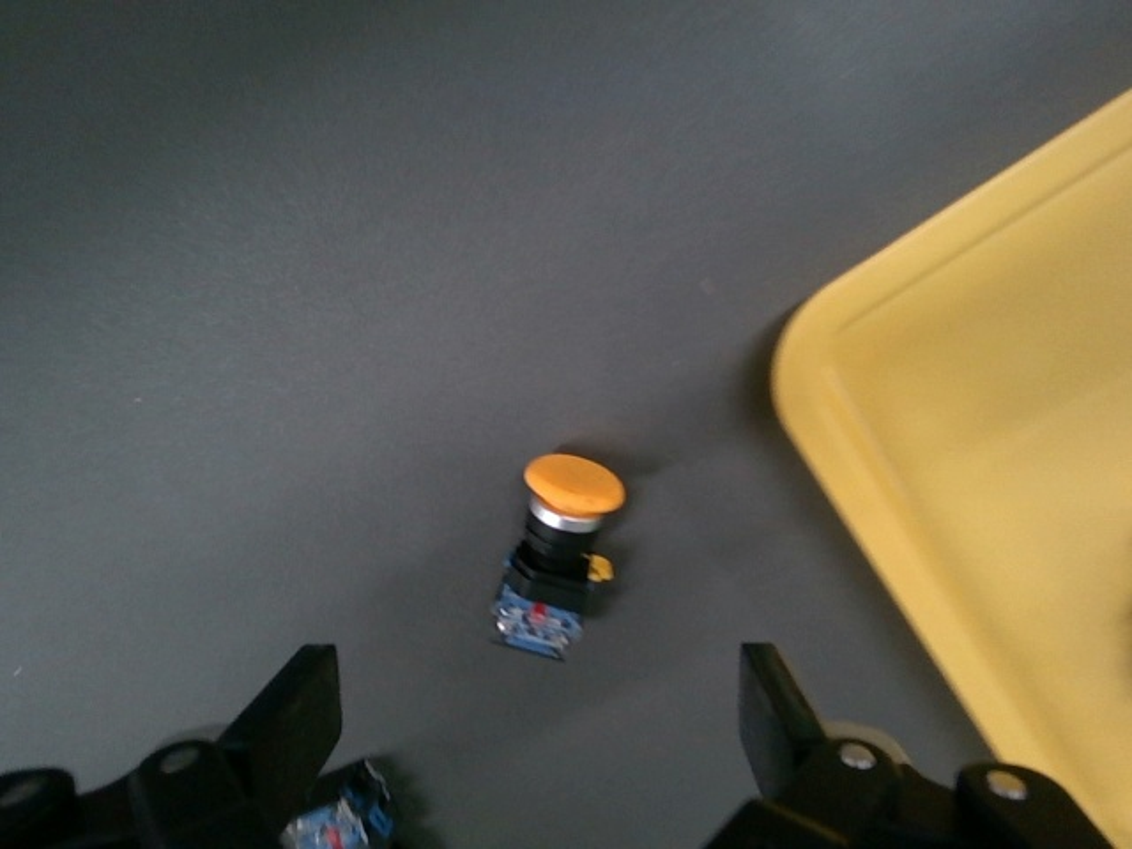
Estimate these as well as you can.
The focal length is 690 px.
the yellow tray seen at (x=952, y=381) camera range: 25.8 centimetres.
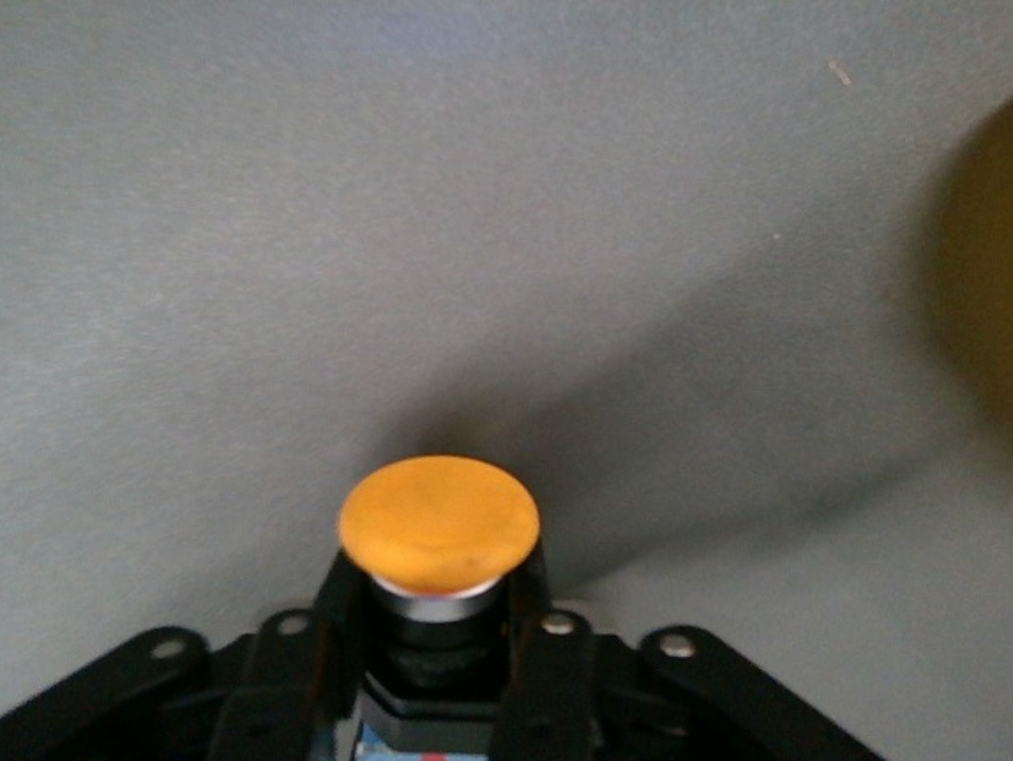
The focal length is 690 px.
the yellow button seen at (x=438, y=525) camera range: 12.6 centimetres.
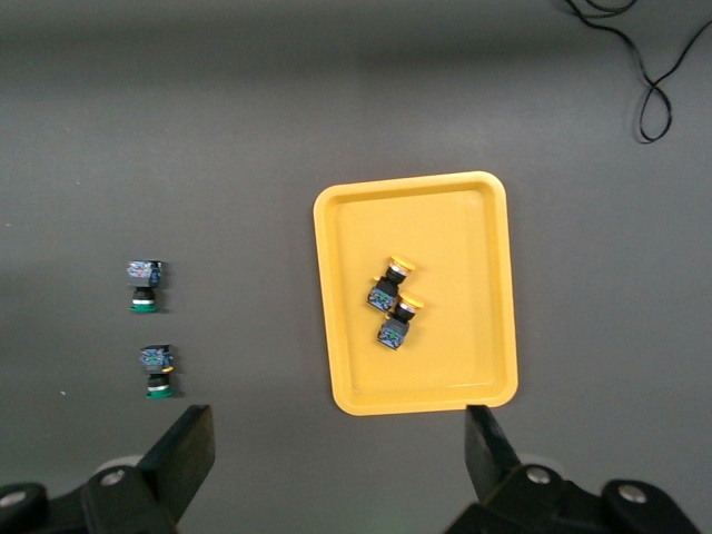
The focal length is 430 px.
the yellow tray seen at (x=443, y=221) camera range: 61.8 centimetres.
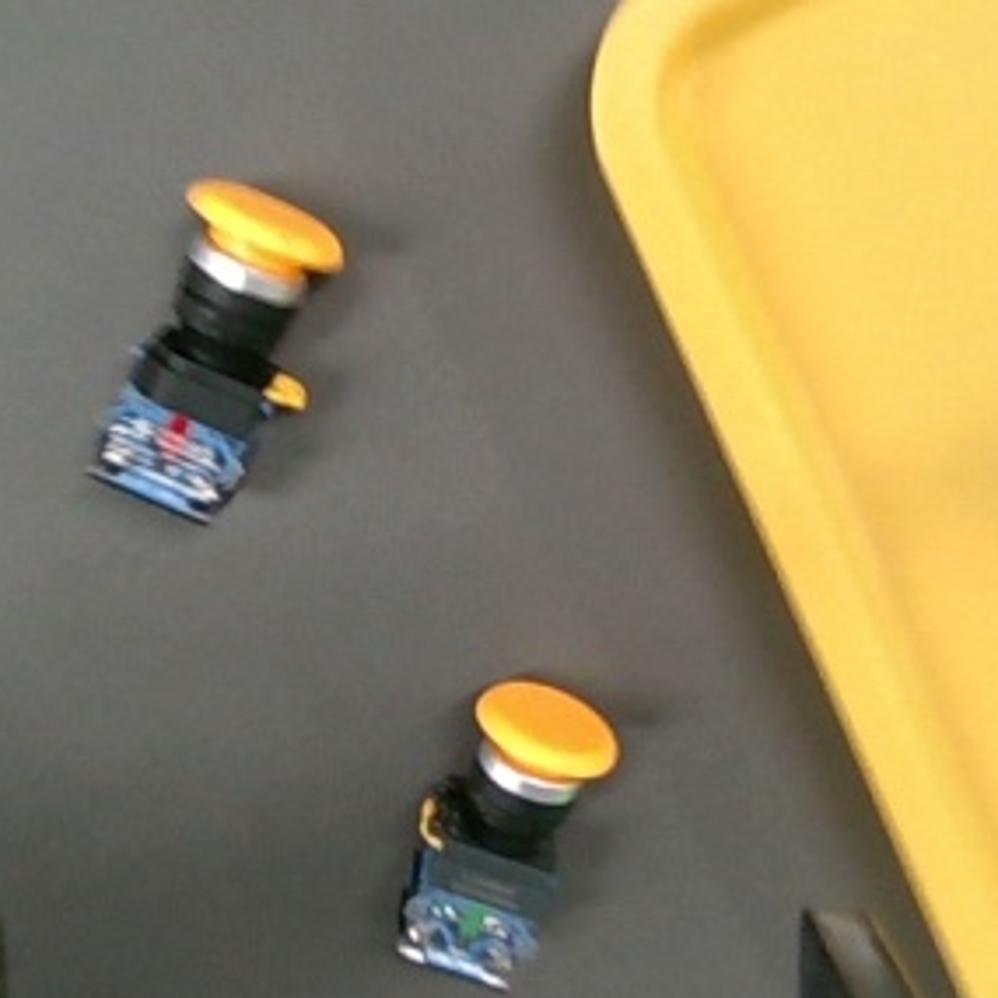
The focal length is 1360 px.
the yellow button seen at (x=551, y=737) camera range: 33.3 centimetres.
